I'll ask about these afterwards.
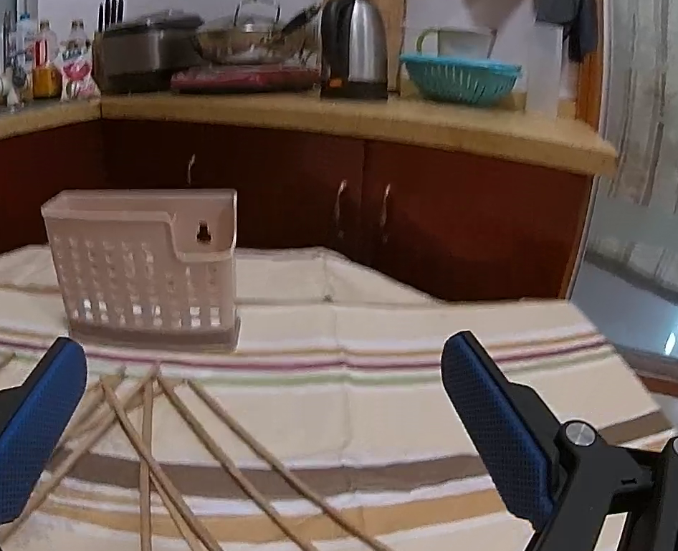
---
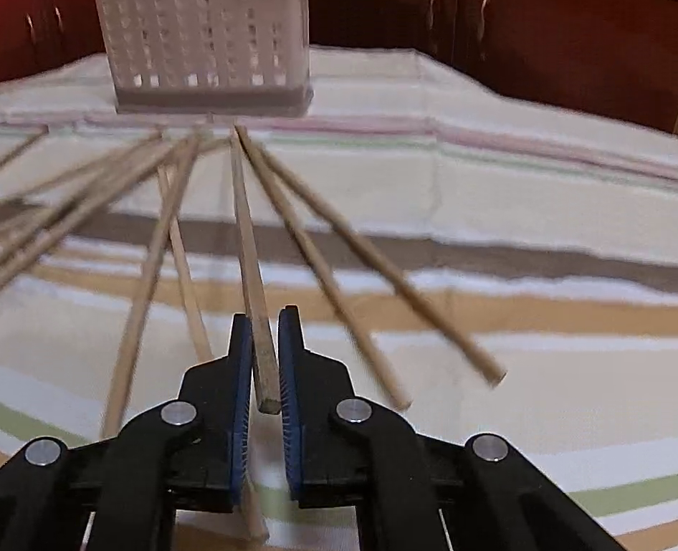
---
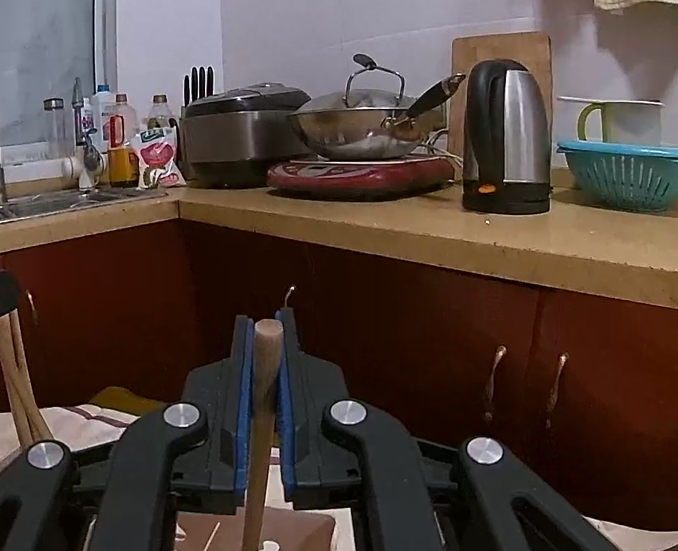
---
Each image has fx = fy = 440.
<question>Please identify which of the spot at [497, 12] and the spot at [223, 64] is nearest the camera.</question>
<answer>the spot at [497, 12]</answer>
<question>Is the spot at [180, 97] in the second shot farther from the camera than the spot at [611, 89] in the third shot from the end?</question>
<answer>no</answer>
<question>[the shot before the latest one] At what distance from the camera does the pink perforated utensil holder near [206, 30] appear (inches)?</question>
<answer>about 12 in</answer>
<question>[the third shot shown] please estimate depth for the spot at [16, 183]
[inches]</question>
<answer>about 39 in</answer>
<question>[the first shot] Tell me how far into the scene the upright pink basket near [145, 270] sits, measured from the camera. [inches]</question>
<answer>about 14 in</answer>
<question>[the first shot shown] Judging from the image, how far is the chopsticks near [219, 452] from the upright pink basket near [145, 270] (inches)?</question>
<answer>about 7 in</answer>
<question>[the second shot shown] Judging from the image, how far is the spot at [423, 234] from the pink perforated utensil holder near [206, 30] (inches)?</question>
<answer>about 9 in</answer>
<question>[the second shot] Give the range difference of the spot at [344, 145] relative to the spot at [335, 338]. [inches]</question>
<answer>about 5 in</answer>
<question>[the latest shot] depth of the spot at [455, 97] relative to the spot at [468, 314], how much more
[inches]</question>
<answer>about 17 in</answer>
